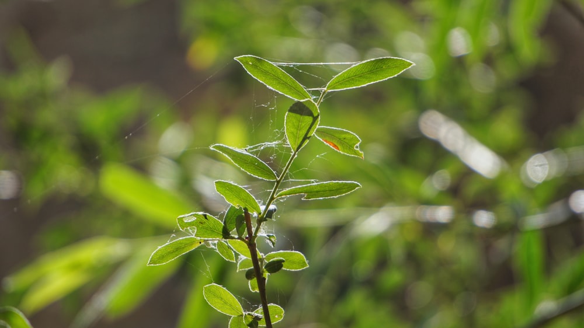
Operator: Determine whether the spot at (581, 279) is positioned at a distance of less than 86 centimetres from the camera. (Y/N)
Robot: Y
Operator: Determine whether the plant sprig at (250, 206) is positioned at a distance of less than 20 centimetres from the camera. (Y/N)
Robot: N
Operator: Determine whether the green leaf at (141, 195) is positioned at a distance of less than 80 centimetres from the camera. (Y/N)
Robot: Y
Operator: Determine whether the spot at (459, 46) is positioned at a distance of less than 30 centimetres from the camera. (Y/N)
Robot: N
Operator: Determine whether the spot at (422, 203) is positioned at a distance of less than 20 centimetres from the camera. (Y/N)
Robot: N
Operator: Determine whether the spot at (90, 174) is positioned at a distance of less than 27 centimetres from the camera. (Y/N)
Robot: N
